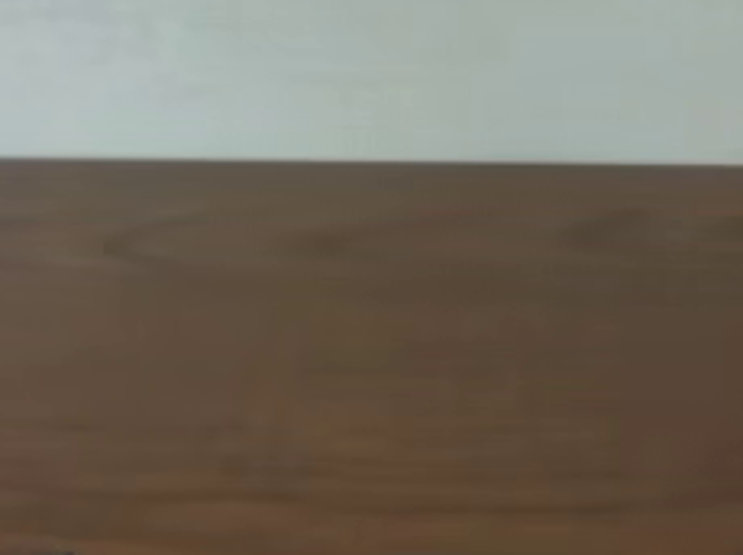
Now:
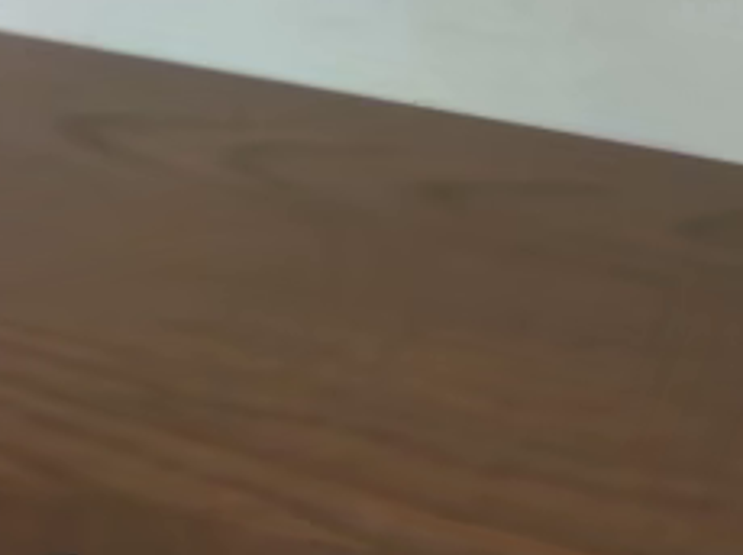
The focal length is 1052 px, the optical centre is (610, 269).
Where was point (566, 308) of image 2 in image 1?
[460, 337]
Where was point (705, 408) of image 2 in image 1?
[609, 411]
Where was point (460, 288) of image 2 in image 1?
[351, 337]
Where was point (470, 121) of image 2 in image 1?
[344, 168]
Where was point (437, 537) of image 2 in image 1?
out of view
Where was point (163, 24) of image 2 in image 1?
[15, 122]
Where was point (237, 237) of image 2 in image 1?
[117, 325]
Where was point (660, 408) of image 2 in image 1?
[564, 419]
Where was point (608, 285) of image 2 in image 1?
[500, 307]
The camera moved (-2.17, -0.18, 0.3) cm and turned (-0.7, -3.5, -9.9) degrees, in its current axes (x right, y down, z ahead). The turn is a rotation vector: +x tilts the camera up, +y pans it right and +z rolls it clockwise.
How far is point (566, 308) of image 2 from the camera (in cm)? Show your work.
In image 1: (460, 337)
Lens distortion: small
Without the rotation = (460, 337) rotated by (0.7, 3.5, 9.9) degrees = (517, 303)
Disparity in x = 517 - 566 = -49 px
Pixels from centre = 517 - 610 = -93 px
Depth = (focal length × move right - pixels from centre × move ahead) / disparity = (1052 × (-2.17) - (-93) × 0.3) / (-49) = (-2282.84 - (-27.9)) / (-49) = -2254.94 / (-49) = 46.0 cm
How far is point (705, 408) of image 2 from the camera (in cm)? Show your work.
In image 1: (609, 411)
Lens distortion: small
Without the rotation = (609, 411) rotated by (0.7, 3.5, 9.9) degrees = (650, 401)
Disparity in x = 650 - 705 = -55 px
Pixels from centre = 650 - 610 = 40 px
Depth = (focal length × move right - pixels from centre × move ahead) / disparity = (1052 × (-2.17) - 40 × 0.3) / (-55) = (-2282.84 - 12) / (-55) = -2294.84 / (-55) = 41.7 cm
